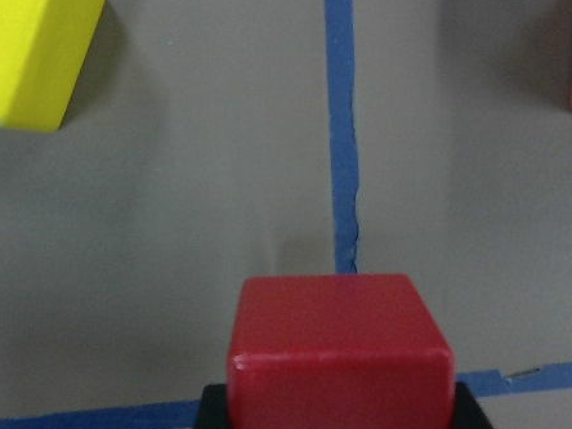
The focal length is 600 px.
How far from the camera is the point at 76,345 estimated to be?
0.22m

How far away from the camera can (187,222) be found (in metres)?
0.21

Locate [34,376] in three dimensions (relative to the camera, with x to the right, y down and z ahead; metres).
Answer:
(-0.091, 0.059, 0.222)

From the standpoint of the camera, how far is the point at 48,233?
0.698ft

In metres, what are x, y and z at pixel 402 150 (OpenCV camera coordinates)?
(0.042, -0.023, 0.216)

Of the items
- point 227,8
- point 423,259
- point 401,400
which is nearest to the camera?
point 401,400

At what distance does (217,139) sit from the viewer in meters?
0.21

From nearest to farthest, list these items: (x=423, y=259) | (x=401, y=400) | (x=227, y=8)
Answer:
(x=401, y=400) < (x=227, y=8) < (x=423, y=259)

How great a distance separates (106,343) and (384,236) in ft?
0.36

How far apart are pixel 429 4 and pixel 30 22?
12.9 cm

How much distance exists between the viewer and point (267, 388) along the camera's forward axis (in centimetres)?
13.3

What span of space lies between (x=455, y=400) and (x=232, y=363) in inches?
2.07

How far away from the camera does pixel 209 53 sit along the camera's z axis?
8.08 inches

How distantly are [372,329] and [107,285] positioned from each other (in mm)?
112

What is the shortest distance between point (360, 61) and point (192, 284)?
0.326ft

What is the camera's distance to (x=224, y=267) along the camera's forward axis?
0.719 feet

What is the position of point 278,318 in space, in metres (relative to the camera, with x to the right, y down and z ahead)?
(-0.002, 0.026, 0.150)

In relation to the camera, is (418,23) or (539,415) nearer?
(418,23)

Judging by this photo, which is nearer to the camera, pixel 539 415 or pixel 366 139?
pixel 366 139

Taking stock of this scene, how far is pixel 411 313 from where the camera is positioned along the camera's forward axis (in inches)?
5.95

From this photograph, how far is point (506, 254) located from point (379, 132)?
6.8cm

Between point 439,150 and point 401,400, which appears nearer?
point 401,400

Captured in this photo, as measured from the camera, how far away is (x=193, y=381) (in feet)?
0.74
